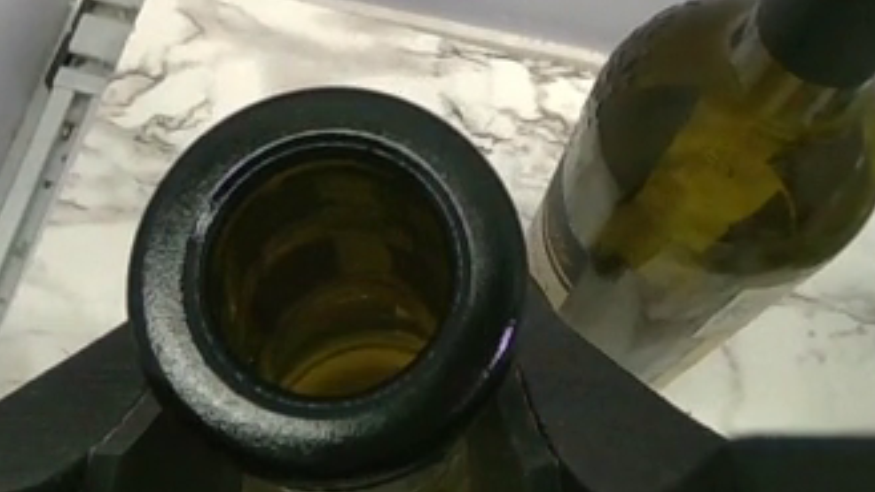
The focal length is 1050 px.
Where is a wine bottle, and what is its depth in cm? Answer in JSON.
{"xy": [325, 288], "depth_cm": 11.6}
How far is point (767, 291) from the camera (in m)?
0.26
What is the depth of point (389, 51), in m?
0.48
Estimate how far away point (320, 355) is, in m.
0.13
